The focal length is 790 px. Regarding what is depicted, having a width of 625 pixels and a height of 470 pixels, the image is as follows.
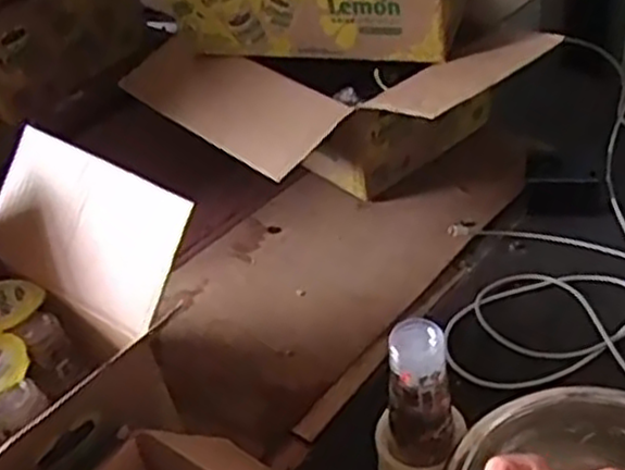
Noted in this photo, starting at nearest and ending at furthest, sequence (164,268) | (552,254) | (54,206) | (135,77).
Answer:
(164,268)
(54,206)
(552,254)
(135,77)

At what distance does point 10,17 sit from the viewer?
3.492 ft

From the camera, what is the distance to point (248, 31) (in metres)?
0.961

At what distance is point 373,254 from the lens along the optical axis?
0.882 metres

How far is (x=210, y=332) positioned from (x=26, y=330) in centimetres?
18.5

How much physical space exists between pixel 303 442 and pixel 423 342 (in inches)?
8.52

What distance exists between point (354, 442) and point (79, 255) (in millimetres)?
289

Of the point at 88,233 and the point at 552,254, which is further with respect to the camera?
the point at 552,254

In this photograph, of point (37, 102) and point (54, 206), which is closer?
point (54, 206)

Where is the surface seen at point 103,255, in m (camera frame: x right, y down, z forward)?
(-0.174, 0.018, 0.695)

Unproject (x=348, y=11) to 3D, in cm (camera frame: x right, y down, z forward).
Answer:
(4.2, -25.0, 90.1)

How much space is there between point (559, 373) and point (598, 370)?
3.6 centimetres

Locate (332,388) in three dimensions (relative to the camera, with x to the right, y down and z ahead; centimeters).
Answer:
(1.9, 14.4, 74.1)

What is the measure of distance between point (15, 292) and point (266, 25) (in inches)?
16.45

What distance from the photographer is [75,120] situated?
1.152m

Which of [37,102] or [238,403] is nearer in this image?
[238,403]

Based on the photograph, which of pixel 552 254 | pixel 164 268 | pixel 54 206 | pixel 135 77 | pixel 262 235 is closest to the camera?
pixel 164 268

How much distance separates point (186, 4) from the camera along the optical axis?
3.175 ft

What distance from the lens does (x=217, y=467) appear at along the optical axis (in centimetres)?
56.8

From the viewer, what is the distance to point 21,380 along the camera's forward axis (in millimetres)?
659

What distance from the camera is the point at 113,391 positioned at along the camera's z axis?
2.197 ft

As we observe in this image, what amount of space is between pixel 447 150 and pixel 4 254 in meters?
0.510

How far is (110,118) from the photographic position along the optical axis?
1184 mm
